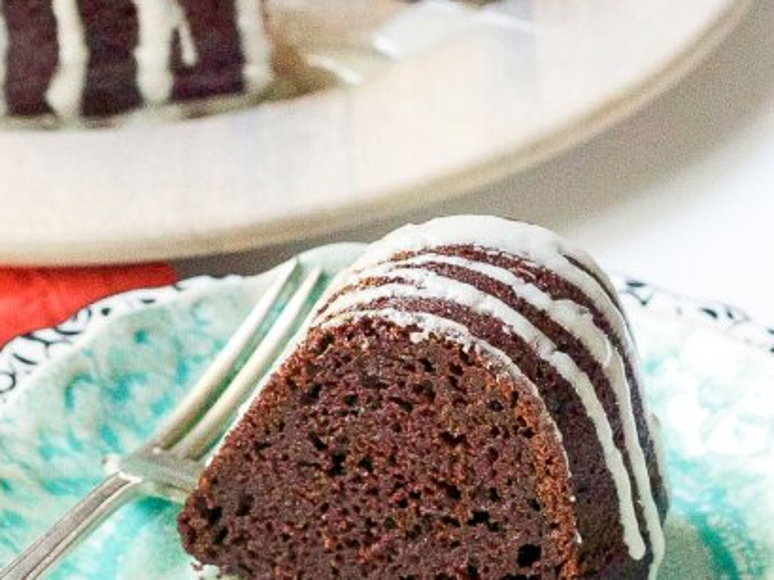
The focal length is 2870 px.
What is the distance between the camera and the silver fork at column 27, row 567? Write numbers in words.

Twenty-one inches

